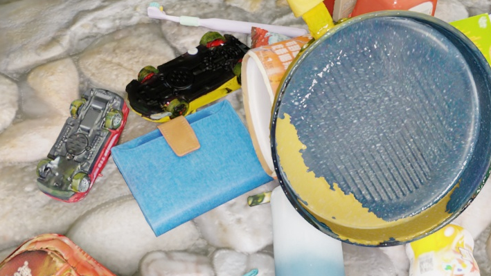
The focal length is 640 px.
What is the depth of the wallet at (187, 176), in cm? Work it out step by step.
Opposite edges: (129, 190), (248, 132)
Physical span across the view ≈ 13.3 cm
Span in pixels = √((248 − 129)² + (190 − 132)²) = 132 px
Distance from the camera = focal length × physical span / span in pixels = 640 × 13.3 / 132 = 64.5 cm
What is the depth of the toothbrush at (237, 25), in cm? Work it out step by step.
Opposite edges: (147, 8), (303, 35)
Physical span across the view ≈ 18.7 cm
Span in pixels = √((303 − 147)² + (35 − 8)²) = 158 px
Distance from the camera = focal length × physical span / span in pixels = 640 × 18.7 / 158 = 75.7 cm
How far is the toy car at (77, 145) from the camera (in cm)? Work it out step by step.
Opposite edges: (112, 92), (54, 198)
Physical span across the view ≈ 12.2 cm
Span in pixels = √((112 − 54)² + (198 − 92)²) = 121 px
Distance from the camera = focal length × physical span / span in pixels = 640 × 12.2 / 121 = 64.5 cm
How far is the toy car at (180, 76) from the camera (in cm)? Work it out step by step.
Opposite edges: (133, 110), (248, 46)
Physical span across the view ≈ 14.2 cm
Span in pixels = √((248 − 133)² + (110 − 46)²) = 132 px
Distance from the camera = focal length × physical span / span in pixels = 640 × 14.2 / 132 = 68.8 cm
